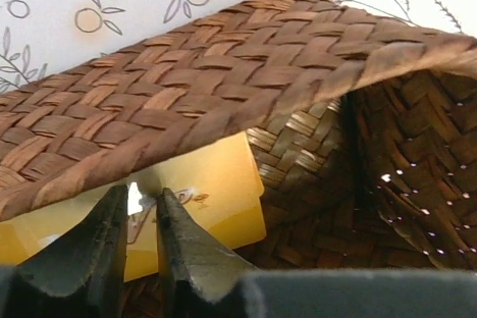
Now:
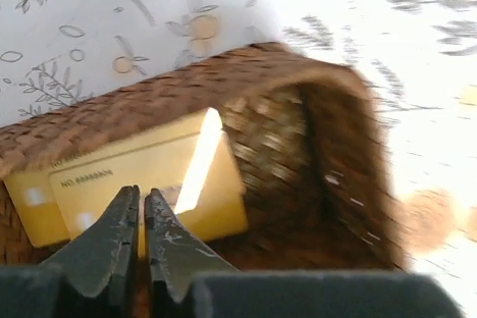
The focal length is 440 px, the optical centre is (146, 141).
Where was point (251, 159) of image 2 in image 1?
[268, 145]
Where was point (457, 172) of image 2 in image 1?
out of view
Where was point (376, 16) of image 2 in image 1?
out of view
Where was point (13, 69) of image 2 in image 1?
out of view
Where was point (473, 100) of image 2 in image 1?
out of view
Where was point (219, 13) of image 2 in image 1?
out of view
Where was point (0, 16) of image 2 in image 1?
out of view
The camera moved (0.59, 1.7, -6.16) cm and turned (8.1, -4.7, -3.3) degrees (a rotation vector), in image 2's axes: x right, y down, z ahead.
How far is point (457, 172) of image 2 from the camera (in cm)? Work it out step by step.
Same point in image 1: out of view, so can't triangulate
Depth ≈ 22.7 cm
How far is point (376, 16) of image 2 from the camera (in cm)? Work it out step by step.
Same point in image 1: out of view, so can't triangulate
Depth ≈ 20.5 cm
